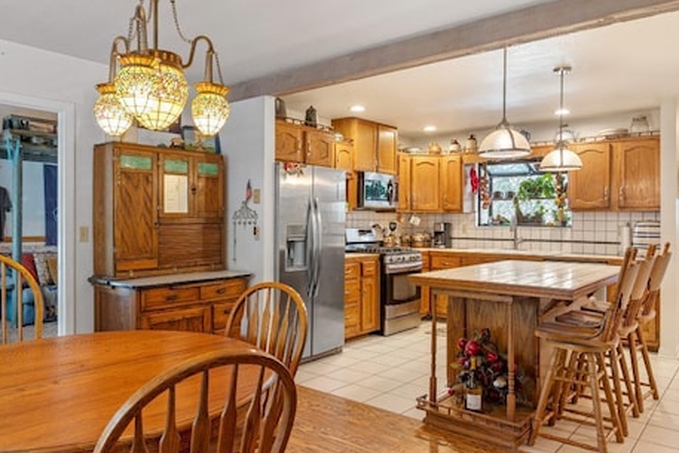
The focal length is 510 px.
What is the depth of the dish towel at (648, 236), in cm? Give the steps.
Edges: (632, 234), (661, 234)
Real span ≈ 29.6 cm
Span in pixels = 661 - 632 = 29 px
Distance from the camera = focal length * real span / span in pixels = 510 * 29.6 / 29 = 520.6 cm
